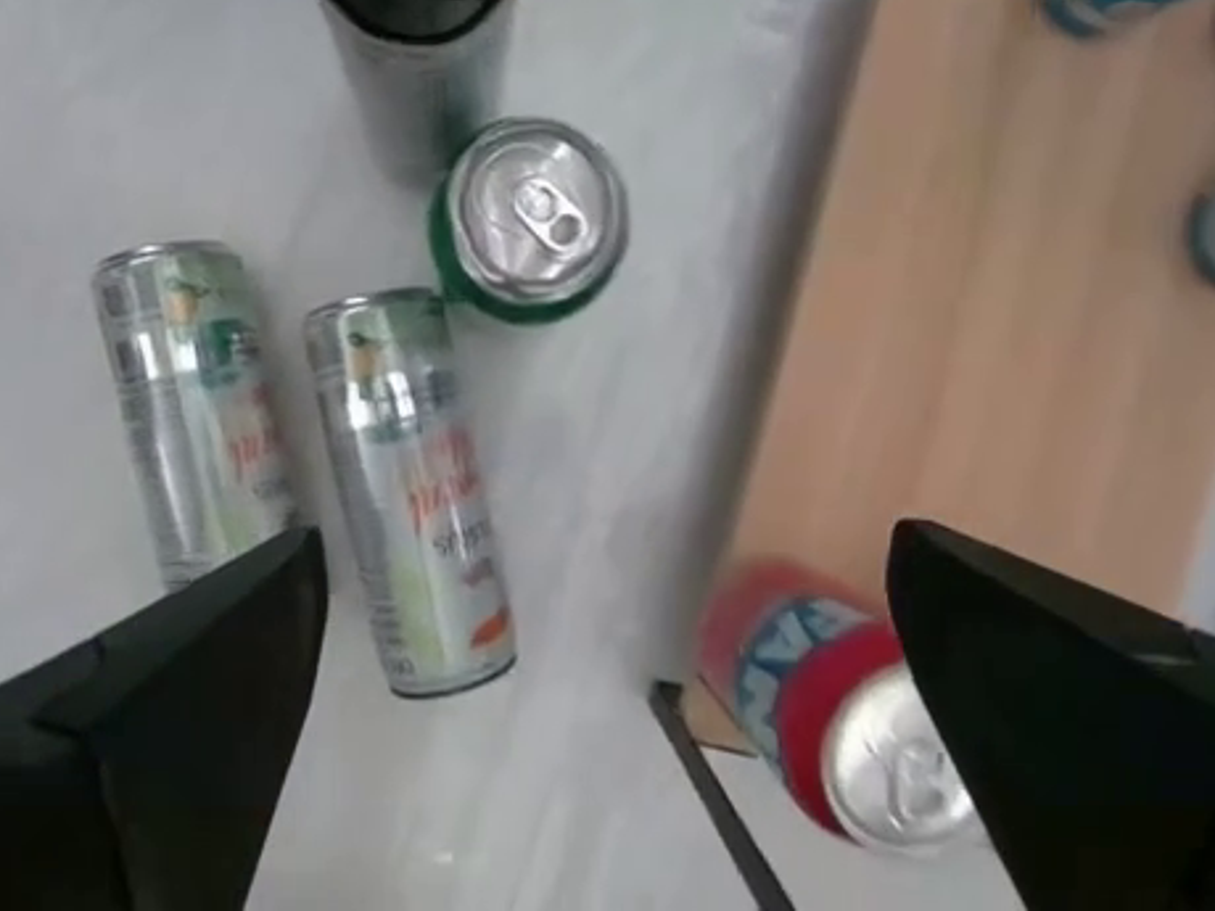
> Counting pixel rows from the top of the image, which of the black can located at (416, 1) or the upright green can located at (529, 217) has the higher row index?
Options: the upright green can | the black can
the upright green can
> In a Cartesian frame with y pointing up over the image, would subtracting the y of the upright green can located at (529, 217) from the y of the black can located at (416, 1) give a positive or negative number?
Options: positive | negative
positive
